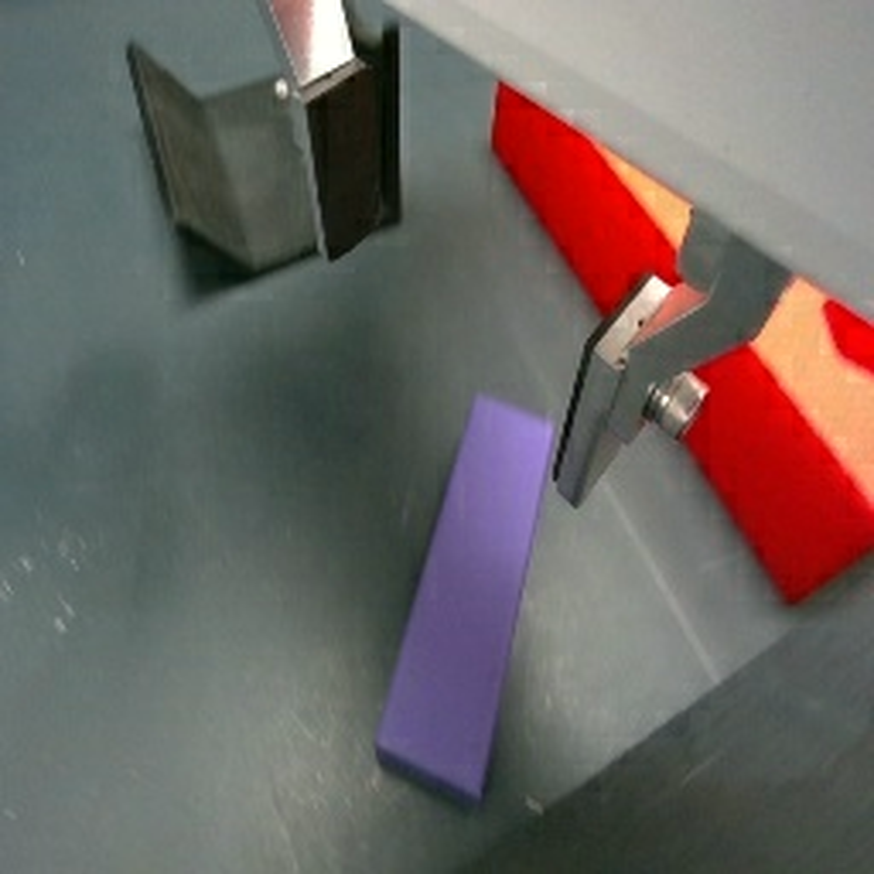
The estimated width of the matt purple-violet rectangular block is 0.031 meters.
The camera sees the matt purple-violet rectangular block at a depth of 0.154 meters.
